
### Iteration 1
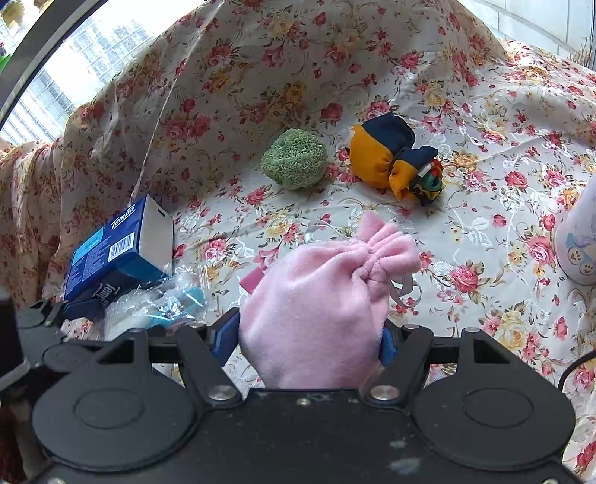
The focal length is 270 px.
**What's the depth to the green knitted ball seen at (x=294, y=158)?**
The green knitted ball seen at (x=294, y=158) is at a depth of 24.7 centimeters.

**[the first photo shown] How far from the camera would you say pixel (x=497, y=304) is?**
Pixel (x=497, y=304) has a depth from the camera of 16.6 centimeters.

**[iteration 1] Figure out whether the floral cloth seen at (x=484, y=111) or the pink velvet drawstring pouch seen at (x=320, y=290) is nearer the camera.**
In the comparison between the pink velvet drawstring pouch seen at (x=320, y=290) and the floral cloth seen at (x=484, y=111), the closer to the camera is the pink velvet drawstring pouch.


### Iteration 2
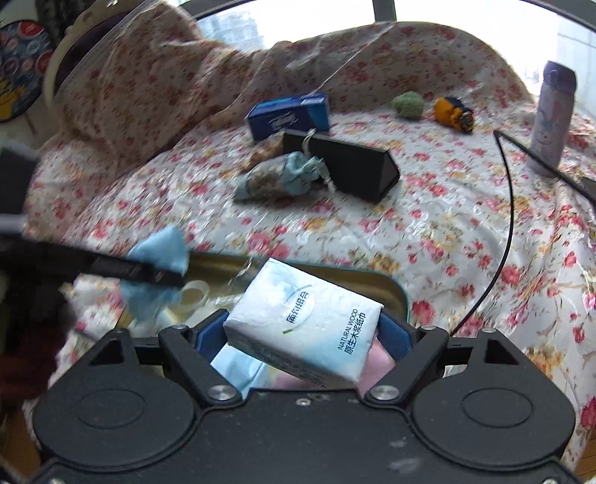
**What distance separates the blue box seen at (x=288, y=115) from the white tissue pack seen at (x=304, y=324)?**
A string stretched from the blue box seen at (x=288, y=115) to the white tissue pack seen at (x=304, y=324) would measure 46.9 centimeters.

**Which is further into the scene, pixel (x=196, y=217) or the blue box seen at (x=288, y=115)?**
Of pixel (x=196, y=217) and the blue box seen at (x=288, y=115), the camera is farther from the blue box seen at (x=288, y=115).

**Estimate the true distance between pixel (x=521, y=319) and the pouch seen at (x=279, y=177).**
Between pixel (x=521, y=319) and the pouch seen at (x=279, y=177), the distance is 31.1 centimeters.

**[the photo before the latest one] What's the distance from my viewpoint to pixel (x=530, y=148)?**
Measured from the camera, pixel (x=530, y=148) is 21.7 centimeters away.


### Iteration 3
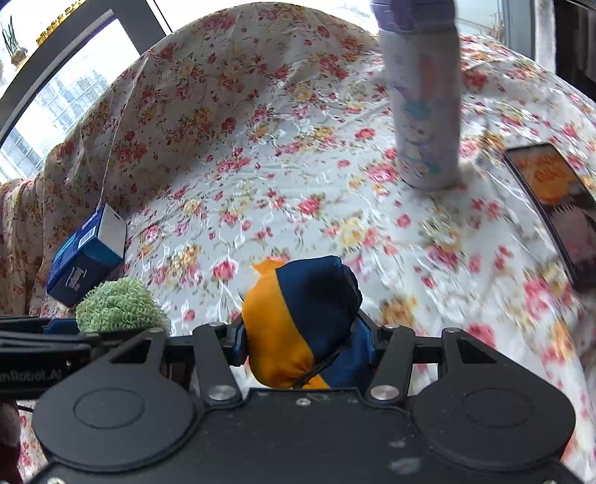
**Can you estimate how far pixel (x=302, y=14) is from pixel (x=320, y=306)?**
Taking depth into account, pixel (x=320, y=306) and pixel (x=302, y=14) are 47.1 centimeters apart.


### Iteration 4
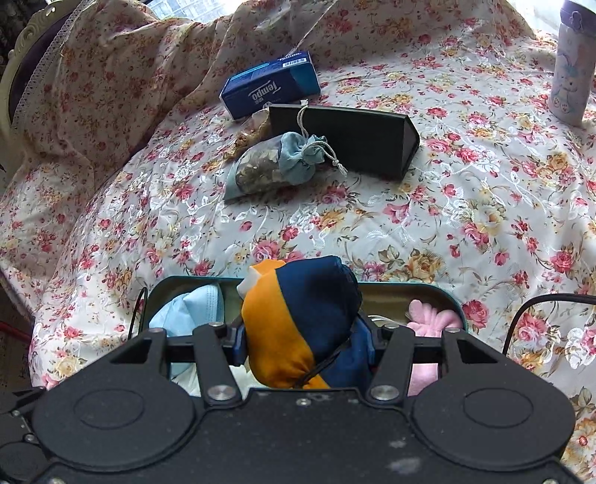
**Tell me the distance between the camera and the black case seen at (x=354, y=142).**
The black case seen at (x=354, y=142) appears at a camera distance of 26.0 centimeters.

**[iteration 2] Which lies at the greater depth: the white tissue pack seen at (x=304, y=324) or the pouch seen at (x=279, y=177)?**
Looking at the white tissue pack seen at (x=304, y=324) and the pouch seen at (x=279, y=177), the one further back is the pouch.


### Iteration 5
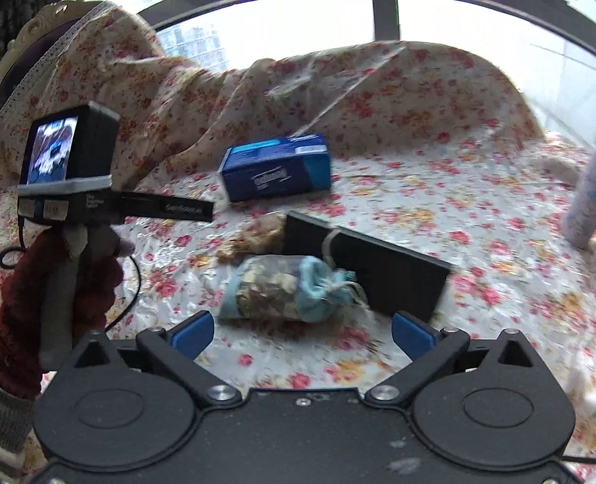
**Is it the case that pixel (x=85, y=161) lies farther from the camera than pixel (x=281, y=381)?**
no

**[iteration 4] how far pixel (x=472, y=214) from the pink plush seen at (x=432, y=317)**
The estimated distance from the pink plush seen at (x=432, y=317) to pixel (x=472, y=214) is 10.9 centimeters.

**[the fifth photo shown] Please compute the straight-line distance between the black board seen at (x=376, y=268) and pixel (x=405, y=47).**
A string stretched from the black board seen at (x=376, y=268) to pixel (x=405, y=47) would measure 43.9 centimeters.

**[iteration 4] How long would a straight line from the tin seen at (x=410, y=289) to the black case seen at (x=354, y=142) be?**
The real-world distance between the tin seen at (x=410, y=289) and the black case seen at (x=354, y=142) is approximately 15.2 centimeters.

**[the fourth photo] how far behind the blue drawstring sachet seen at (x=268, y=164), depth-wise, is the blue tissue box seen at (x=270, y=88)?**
The blue tissue box seen at (x=270, y=88) is more remote from the camera than the blue drawstring sachet seen at (x=268, y=164) by 11.2 centimeters.

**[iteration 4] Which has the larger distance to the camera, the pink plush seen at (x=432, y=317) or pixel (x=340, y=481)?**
Looking at the pink plush seen at (x=432, y=317) and pixel (x=340, y=481), the one further back is the pink plush seen at (x=432, y=317).

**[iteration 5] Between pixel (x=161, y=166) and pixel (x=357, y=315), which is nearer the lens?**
In the comparison between pixel (x=357, y=315) and pixel (x=161, y=166), the closer to the camera is pixel (x=357, y=315).

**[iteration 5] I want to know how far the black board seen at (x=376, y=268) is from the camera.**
The image puts the black board seen at (x=376, y=268) at a depth of 23.3 centimeters.

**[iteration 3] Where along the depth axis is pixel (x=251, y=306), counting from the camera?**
The estimated depth of pixel (x=251, y=306) from the camera is 10.5 centimeters.

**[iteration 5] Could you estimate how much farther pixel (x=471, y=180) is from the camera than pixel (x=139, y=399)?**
Depth-wise, pixel (x=471, y=180) exceeds pixel (x=139, y=399) by 34.4 centimeters.

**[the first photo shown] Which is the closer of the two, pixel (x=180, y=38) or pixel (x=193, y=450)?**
Looking at pixel (x=180, y=38) and pixel (x=193, y=450), what sits nearer the lens is pixel (x=193, y=450).

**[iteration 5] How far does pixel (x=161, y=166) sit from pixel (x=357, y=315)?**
A string stretched from pixel (x=357, y=315) to pixel (x=161, y=166) would measure 48.4 centimeters.

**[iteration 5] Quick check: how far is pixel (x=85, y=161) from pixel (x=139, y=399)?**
As the crow flies, pixel (x=85, y=161) to pixel (x=139, y=399) is 14.4 centimeters.

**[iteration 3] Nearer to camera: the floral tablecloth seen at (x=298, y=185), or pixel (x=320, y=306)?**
In the comparison between the floral tablecloth seen at (x=298, y=185) and pixel (x=320, y=306), the closer to the camera is pixel (x=320, y=306).

